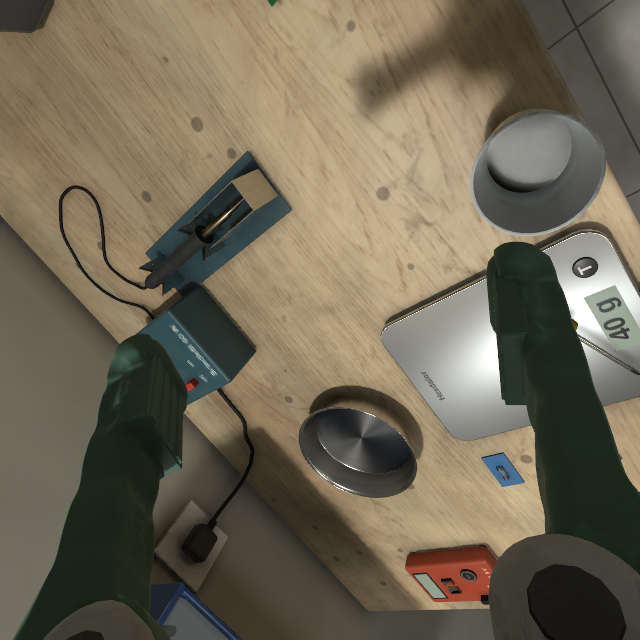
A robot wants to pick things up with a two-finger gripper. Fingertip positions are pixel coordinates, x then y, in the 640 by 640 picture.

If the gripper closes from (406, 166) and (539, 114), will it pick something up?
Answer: No

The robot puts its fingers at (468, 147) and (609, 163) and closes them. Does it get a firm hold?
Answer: Yes

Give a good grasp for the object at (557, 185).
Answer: [[465, 192], [609, 138]]

